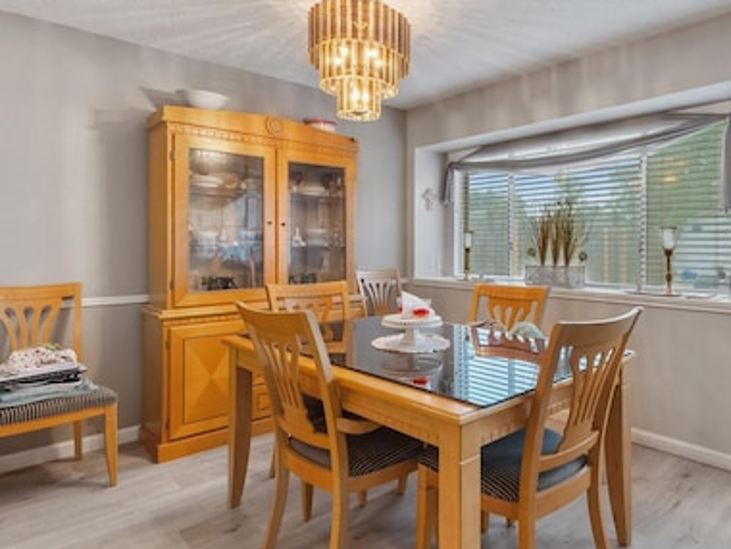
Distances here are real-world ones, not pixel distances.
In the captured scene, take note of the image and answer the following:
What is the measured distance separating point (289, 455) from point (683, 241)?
252 cm

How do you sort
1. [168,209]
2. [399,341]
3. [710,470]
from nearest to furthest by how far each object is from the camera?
[399,341] < [710,470] < [168,209]

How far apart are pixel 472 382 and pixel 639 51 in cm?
230

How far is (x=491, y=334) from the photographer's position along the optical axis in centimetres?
231

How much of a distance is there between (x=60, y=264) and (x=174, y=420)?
1.06m

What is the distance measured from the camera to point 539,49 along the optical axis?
290 cm

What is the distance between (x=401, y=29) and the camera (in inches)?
85.3

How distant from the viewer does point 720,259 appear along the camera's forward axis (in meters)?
2.70

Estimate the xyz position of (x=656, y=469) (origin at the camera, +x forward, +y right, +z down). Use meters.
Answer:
(2.54, 1.53, 1.02)

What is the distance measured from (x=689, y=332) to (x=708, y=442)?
580 millimetres

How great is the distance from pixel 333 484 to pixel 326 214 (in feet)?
7.79

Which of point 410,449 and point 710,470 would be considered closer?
point 410,449

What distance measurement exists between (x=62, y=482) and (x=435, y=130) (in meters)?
3.24

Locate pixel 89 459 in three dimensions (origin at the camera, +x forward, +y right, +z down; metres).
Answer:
(3.23, -1.45, 0.99)

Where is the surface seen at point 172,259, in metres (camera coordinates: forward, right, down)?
(3.17, -1.04, -0.10)

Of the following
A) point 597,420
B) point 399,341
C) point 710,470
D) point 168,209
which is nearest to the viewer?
point 597,420

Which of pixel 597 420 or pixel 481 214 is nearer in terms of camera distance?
pixel 597 420

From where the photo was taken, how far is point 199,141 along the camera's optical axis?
319 centimetres

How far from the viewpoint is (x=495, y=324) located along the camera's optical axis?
255 centimetres

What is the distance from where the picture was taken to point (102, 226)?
333 centimetres

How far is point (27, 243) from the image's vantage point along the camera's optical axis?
3137 millimetres

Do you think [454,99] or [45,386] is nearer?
[45,386]

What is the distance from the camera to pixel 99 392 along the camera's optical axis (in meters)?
2.82
